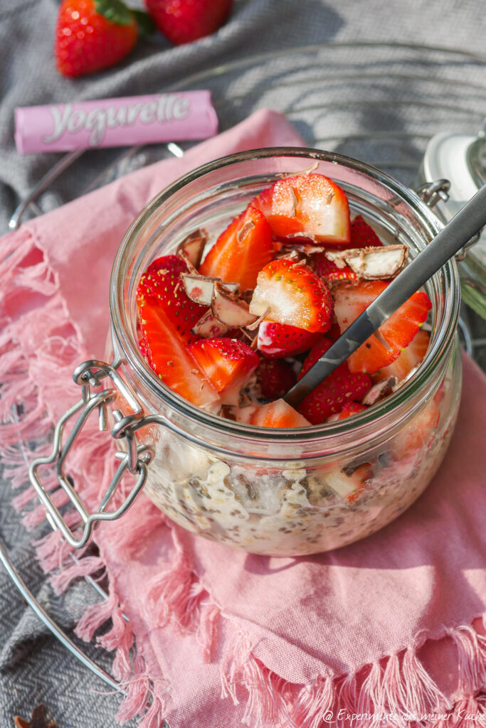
Measure longest side of the strawberry slice with white core @ <174, 359>. [millimeters] No need to be exact. Number only. -> 33
Tell me the width of the glass jar in the real world. [millimeters] No need to be exact. Number only. -> 113
The pink chocolate bar wrapper — how wide is it in reality, in millimeters? No need to be exact. Number only. -> 19
need width of the jar rim
[millimeters] No need to be exact. Number only. -> 92
How do the pink chocolate bar wrapper and the jar rim compare, which is closer to the camera? -> jar rim
